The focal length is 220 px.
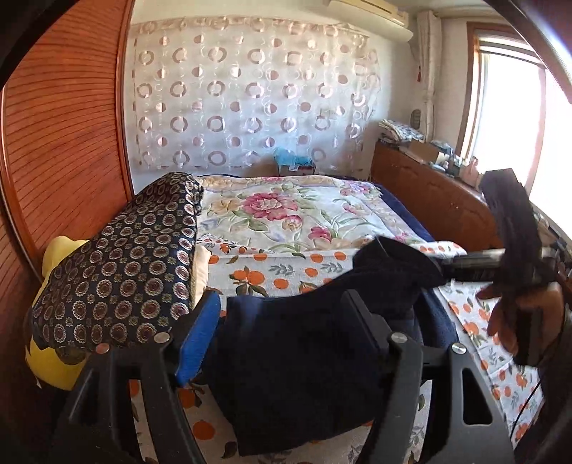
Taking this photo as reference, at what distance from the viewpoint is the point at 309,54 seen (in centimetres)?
133.3

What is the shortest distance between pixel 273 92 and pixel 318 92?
1.275ft

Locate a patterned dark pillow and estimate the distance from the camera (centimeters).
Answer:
(125, 260), 15.4 centimeters

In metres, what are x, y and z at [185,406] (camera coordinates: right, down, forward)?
(-0.086, 0.153, 0.145)

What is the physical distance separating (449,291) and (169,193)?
455 millimetres

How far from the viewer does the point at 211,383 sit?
154 millimetres

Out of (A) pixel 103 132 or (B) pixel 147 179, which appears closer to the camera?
(A) pixel 103 132

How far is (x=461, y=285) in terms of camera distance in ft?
0.987

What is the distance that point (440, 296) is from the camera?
27.9cm

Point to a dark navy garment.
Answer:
(293, 360)

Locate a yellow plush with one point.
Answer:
(54,360)

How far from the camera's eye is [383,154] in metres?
1.843

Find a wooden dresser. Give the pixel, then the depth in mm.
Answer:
[429,196], 1377 mm

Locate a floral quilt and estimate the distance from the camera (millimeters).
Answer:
(286, 211), 960 millimeters

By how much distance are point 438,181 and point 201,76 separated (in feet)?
6.440

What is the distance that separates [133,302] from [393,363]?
0.534 ft

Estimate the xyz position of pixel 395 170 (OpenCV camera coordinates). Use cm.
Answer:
(103.6, -62.6, 172.0)

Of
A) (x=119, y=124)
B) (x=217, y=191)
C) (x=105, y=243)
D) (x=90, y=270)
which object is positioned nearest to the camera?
(x=90, y=270)

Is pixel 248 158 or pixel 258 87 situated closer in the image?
pixel 258 87

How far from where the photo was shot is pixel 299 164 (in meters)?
1.790

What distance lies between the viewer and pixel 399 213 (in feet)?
3.611

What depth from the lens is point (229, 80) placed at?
4.504 ft

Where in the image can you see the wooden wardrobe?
(64,143)
